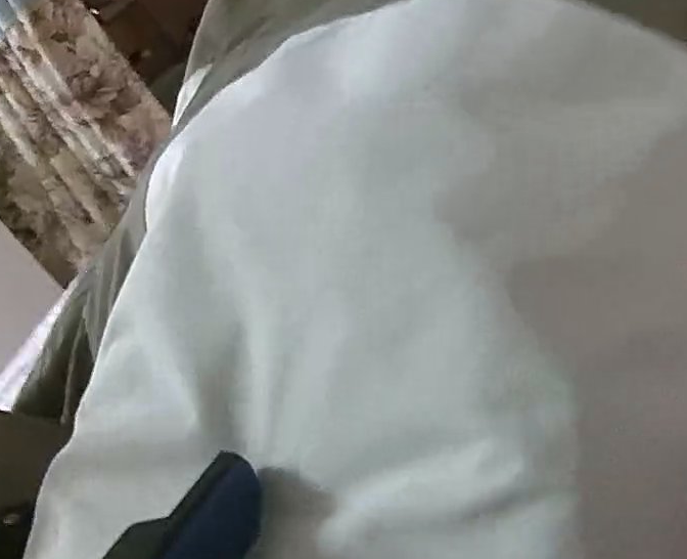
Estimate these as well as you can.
Prompt: Ranking pixel column 270, row 492 and pixel column 9, row 148 by distance from the camera, which comes out farther?
Response: It's pixel column 9, row 148.

Prompt: What's the distance to pixel column 93, row 4 from the camera position?
Response: 2.22 m from the camera.

Prompt: In this picture, how far from the camera is pixel column 99, row 237?
Response: Estimated at 1.48 m.

Prompt: Can you see whether pixel column 6, row 334 or pixel column 287, row 411 is farther from the camera?
Response: Pixel column 6, row 334 lies farther out.

Prompt: Determine whether pixel column 377, row 307 is located at a distance greater than 0.17 m from the camera.
Response: no

Prompt: Tell me how far it is between pixel column 9, row 148 and pixel column 6, row 334.
Response: roughly 0.48 m

